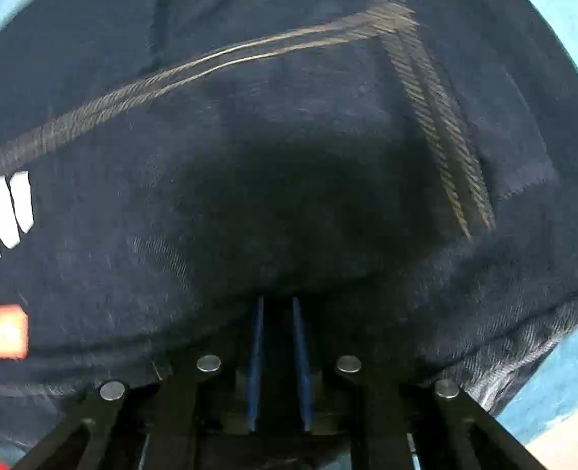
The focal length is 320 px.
The estimated depth of the point at (x=375, y=103) from the camera is 5 inches.
The distance between the lens and the point at (x=231, y=169) is 5 inches.
In this photo, of the point at (x=233, y=271) and the point at (x=248, y=385), the more distant one is the point at (x=233, y=271).
Of the pair the point at (x=75, y=349) and the point at (x=188, y=411), the one farther out is the point at (x=75, y=349).
